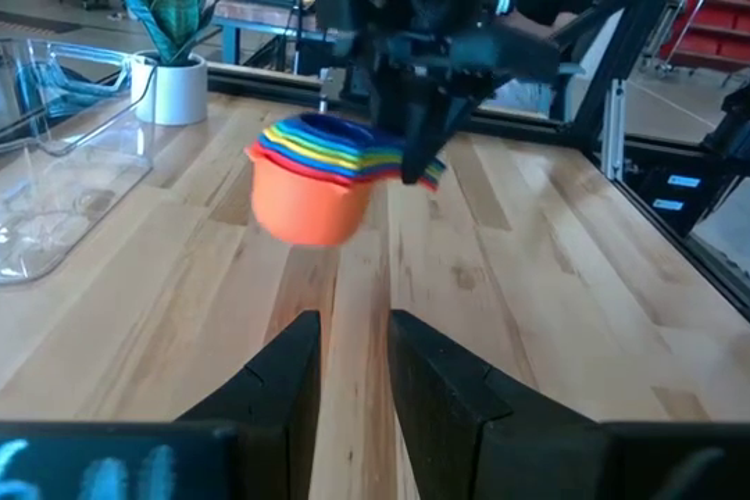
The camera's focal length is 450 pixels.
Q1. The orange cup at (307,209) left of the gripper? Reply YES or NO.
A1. YES.

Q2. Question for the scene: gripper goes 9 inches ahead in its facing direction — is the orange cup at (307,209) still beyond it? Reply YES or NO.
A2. NO.

